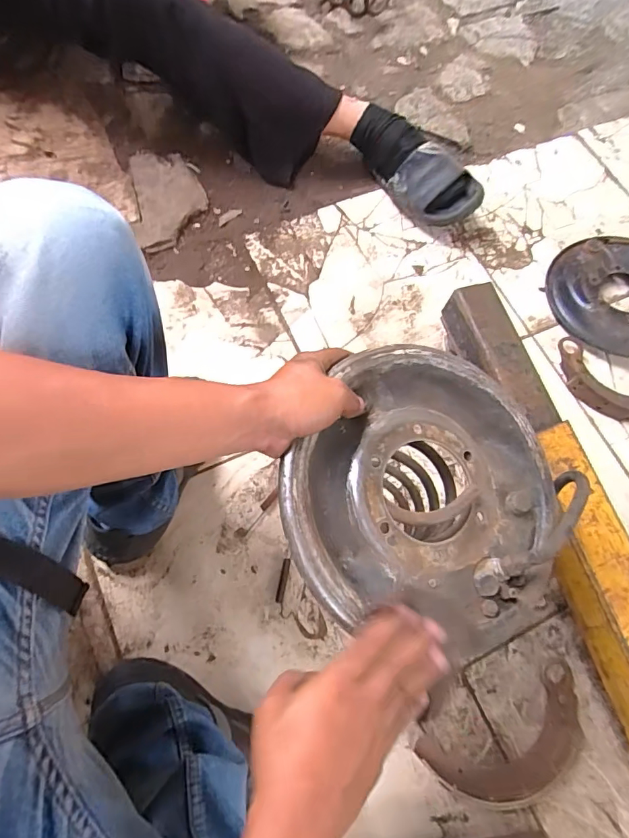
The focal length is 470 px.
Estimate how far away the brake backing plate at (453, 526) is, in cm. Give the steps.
Edges: (285, 453), (559, 550)
Actual size across the line of sight ≈ 25.5 cm
Size in pixels = √((559 - 285)² + (550 - 453)²) = 291 px
Depth = focal length · actual size / size in pixels = 470 · 25.5 / 291 = 41.2 cm
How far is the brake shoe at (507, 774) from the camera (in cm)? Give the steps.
Edges: (415, 754), (570, 669)
Actual size across the line of sight ≈ 22.5 cm
Size in pixels = √((570 - 415)² + (754 - 669)²) = 177 px
Depth = focal length · actual size / size in pixels = 470 · 22.5 / 177 = 59.7 cm
